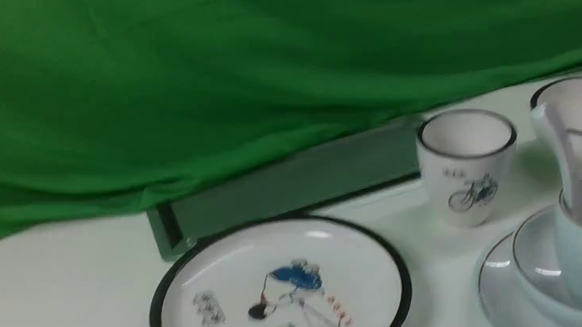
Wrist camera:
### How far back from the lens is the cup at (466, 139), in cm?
58.8cm, roughly.

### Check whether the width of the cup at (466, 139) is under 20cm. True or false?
True

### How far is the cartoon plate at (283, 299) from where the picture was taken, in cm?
53.6cm from the camera.

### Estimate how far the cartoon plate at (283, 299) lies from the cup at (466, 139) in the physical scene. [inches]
Close to 7.9in.

